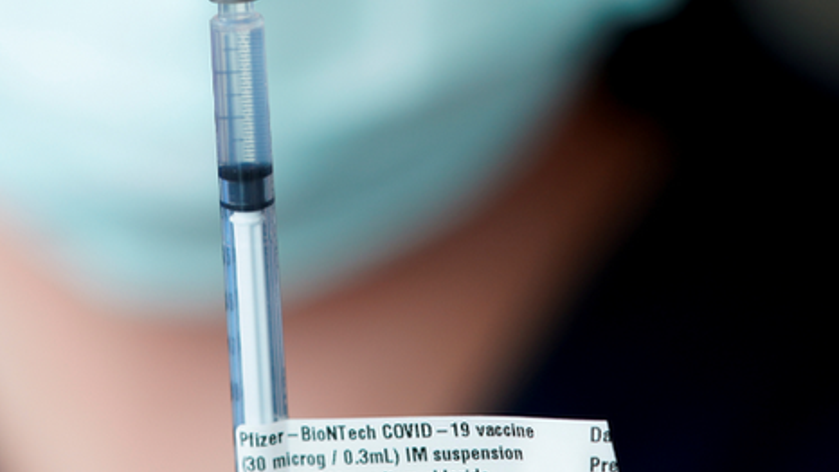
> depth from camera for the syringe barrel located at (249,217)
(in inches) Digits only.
9.3
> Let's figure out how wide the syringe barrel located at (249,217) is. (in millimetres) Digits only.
6
